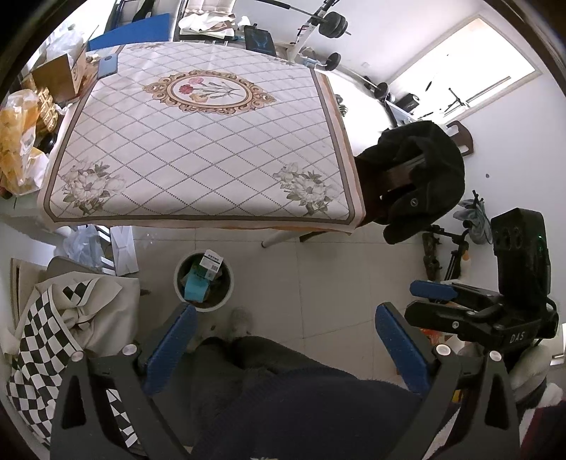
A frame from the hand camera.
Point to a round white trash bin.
[181, 283]
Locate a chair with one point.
[417, 177]
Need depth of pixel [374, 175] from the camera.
Close to 115.9 cm.
